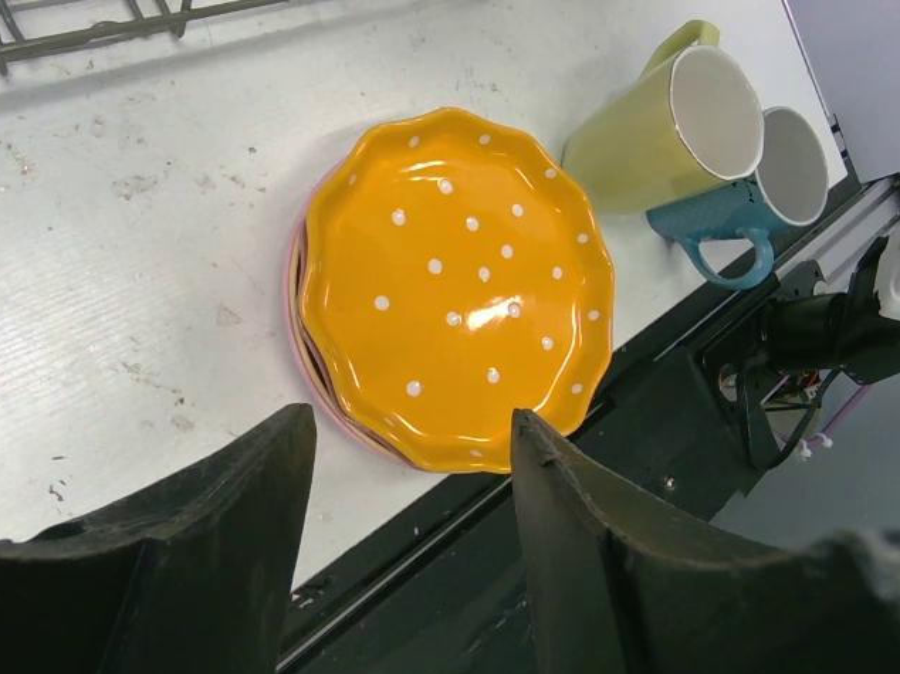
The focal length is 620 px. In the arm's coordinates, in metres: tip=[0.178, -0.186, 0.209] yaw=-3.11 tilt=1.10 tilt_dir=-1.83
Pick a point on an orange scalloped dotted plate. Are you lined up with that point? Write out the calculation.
Orange scalloped dotted plate: at (459, 294)
Spot straight below the gripper: (238, 424)
Offset right in the picture ≈ 0.105 m
Offset up in the picture ≈ 0.073 m
Picture right, in the arm's axes = (cos(yaw), sin(yaw)) = (cos(-3.11), sin(-3.11)) = (-1.000, -0.032)
Picture up, in the arm's axes = (-sin(yaw), cos(yaw)) = (0.032, -1.000)
Move = offset right × picture right + offset up × picture up = 0.105 × (-1.000, -0.032) + 0.073 × (0.032, -1.000) = (-0.103, -0.076) m
Goal = tip + move = (0.178, -0.186) + (-0.103, -0.076) = (0.075, -0.262) m
Length of the move = √((-0.103)² + (-0.076)²) = 0.128 m
Lined up (within 0.02 m)? 0.128 ≥ 0.02, so no
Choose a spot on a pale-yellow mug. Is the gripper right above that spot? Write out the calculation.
Pale-yellow mug: at (667, 142)
Spot straight below the gripper: (238, 424)
Offset right in the picture ≈ 0.208 m
Offset up in the picture ≈ 0.163 m
Picture right, in the arm's axes = (cos(yaw), sin(yaw)) = (cos(-3.11), sin(-3.11)) = (-1.000, -0.032)
Picture up, in the arm's axes = (-sin(yaw), cos(yaw)) = (0.032, -1.000)
Move = offset right × picture right + offset up × picture up = 0.208 × (-1.000, -0.032) + 0.163 × (0.032, -1.000) = (-0.203, -0.170) m
Goal = tip + move = (0.178, -0.186) + (-0.203, -0.170) = (-0.025, -0.356) m
Length of the move = √((-0.203)² + (-0.170)²) = 0.265 m
Lined up (within 0.02 m)? 0.265 ≥ 0.02, so no
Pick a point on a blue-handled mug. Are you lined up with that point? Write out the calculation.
Blue-handled mug: at (772, 202)
Spot straight below the gripper: (238, 424)
Offset right in the picture ≈ 0.330 m
Offset up in the picture ≈ 0.156 m
Picture right, in the arm's axes = (cos(yaw), sin(yaw)) = (cos(-3.11), sin(-3.11)) = (-1.000, -0.032)
Picture up, in the arm's axes = (-sin(yaw), cos(yaw)) = (0.032, -1.000)
Move = offset right × picture right + offset up × picture up = 0.330 × (-1.000, -0.032) + 0.156 × (0.032, -1.000) = (-0.325, -0.167) m
Goal = tip + move = (0.178, -0.186) + (-0.325, -0.167) = (-0.147, -0.353) m
Length of the move = √((-0.325)² + (-0.167)²) = 0.365 m
Lined up (within 0.02 m)? 0.365 ≥ 0.02, so no
